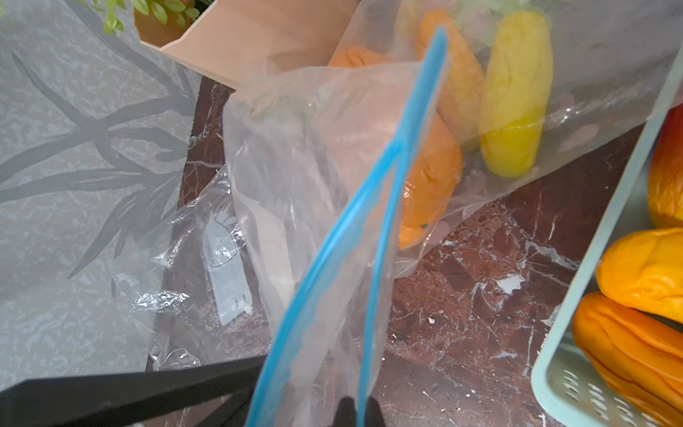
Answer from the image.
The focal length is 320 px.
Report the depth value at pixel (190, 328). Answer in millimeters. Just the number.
506

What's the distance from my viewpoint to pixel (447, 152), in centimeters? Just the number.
22.4

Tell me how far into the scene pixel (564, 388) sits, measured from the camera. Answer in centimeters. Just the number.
18.9

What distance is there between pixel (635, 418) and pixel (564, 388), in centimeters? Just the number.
4.3

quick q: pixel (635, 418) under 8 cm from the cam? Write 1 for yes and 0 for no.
0

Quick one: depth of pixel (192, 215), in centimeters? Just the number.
53.3

